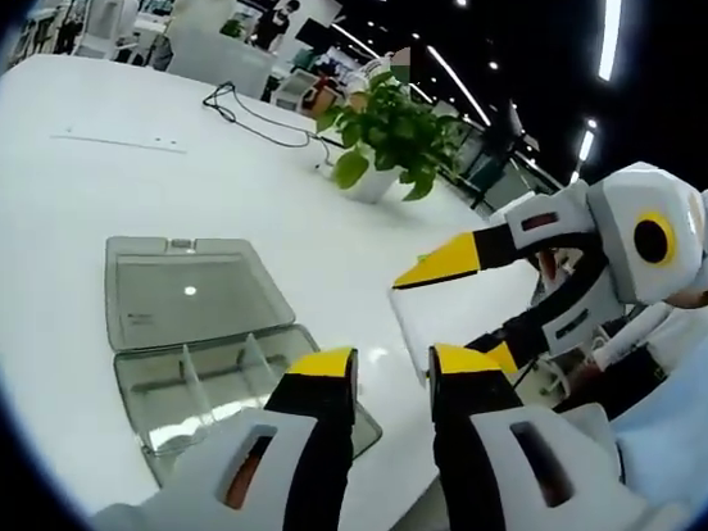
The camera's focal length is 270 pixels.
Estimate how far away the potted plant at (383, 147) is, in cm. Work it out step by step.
True span ~ 27.7 cm
Opposite edges: (335, 182), (433, 113)
Apparent span = sqrt((433 - 335)**2 + (182 - 113)**2) = 120 px
Distance from the camera = focal length * true span / apparent span = 270 * 27.7 / 120 = 62.3 cm
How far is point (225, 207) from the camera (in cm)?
33.2
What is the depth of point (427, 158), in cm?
58.7
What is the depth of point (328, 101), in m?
4.029
